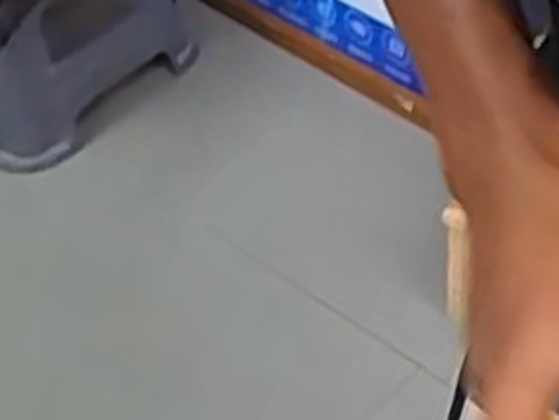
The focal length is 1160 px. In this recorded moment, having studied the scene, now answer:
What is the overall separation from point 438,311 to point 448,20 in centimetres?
121.4

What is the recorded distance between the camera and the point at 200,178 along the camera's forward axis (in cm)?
231.7

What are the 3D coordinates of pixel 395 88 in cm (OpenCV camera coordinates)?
(21.1, -22.0, 210.3)

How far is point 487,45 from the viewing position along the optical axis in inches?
15.98

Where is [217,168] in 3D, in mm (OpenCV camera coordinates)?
(-120, -81, 2318)

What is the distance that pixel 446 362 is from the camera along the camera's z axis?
1.568 meters

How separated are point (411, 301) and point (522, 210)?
128.5 cm

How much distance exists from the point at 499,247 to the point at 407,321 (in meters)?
1.246

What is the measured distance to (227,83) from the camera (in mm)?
2329

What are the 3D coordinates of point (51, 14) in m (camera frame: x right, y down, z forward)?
(-0.380, -0.328, 1.999)

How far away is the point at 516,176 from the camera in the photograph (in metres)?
0.383

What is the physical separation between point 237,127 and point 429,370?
899mm

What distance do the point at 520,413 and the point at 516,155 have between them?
0.095 meters

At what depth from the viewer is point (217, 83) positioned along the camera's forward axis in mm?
2319

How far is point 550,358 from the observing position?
33.5 centimetres

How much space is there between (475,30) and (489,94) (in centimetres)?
2.6

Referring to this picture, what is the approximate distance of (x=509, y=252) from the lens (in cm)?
36.8

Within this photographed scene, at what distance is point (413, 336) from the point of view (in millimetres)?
1587
